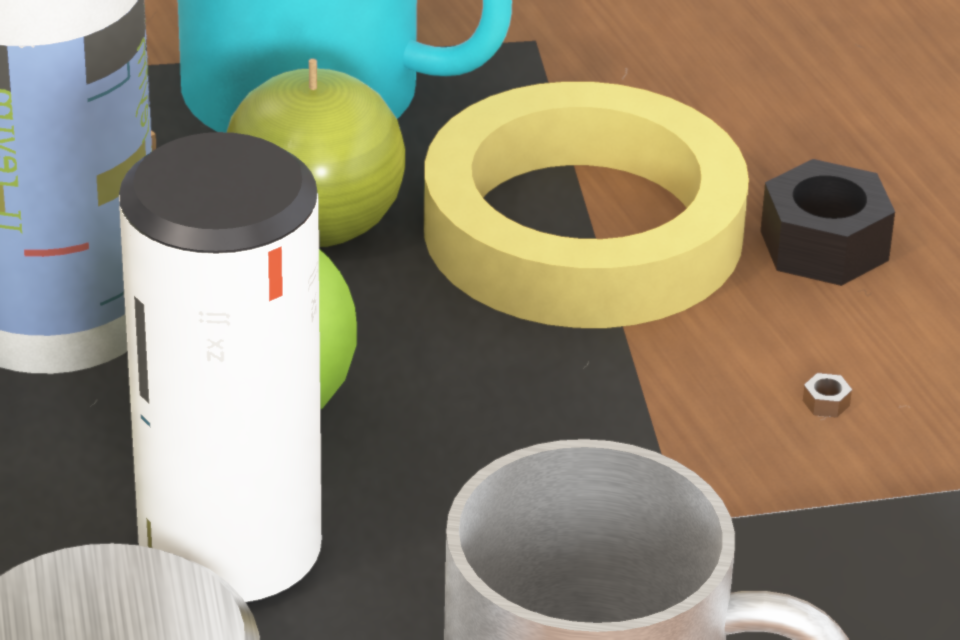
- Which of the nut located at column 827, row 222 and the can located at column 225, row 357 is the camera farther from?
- The nut
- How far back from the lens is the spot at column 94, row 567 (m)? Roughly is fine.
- Roughly 0.87 m
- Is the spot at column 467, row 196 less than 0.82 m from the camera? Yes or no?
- No
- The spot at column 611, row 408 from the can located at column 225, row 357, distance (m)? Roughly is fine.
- Roughly 0.18 m
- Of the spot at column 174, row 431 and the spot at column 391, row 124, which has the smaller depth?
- The spot at column 174, row 431
